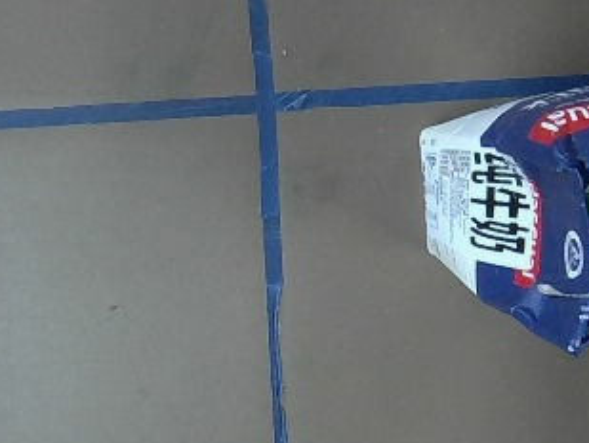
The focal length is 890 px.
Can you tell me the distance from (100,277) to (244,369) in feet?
0.32

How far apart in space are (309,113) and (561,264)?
19.9cm

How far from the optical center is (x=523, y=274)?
0.37 metres

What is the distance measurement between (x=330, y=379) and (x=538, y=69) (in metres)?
0.21

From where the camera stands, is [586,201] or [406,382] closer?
[586,201]

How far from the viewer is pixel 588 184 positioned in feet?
1.06

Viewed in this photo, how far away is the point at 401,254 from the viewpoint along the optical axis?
0.51 metres

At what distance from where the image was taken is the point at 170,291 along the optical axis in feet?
1.66

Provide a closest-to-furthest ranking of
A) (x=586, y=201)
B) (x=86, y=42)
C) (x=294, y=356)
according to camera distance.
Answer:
(x=586, y=201), (x=86, y=42), (x=294, y=356)

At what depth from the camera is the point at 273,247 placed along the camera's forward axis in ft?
1.65

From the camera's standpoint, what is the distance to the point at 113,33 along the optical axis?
0.48 metres

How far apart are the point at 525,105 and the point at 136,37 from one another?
0.22 m

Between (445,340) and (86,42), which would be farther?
(445,340)

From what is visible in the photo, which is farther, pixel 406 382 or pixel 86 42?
pixel 406 382

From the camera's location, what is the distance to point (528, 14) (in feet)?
1.61

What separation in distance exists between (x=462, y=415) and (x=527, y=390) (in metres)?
0.04

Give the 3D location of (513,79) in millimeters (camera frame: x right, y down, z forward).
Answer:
(120, -78, 495)

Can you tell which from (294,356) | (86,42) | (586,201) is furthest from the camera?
(294,356)

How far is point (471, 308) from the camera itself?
515 mm

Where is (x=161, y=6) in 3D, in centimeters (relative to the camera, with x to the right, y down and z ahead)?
(-7.1, -11.3, 48.0)

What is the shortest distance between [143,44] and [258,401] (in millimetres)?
212

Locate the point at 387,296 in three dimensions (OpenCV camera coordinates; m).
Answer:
(0.054, 0.044, 0.512)

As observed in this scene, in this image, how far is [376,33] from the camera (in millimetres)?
488
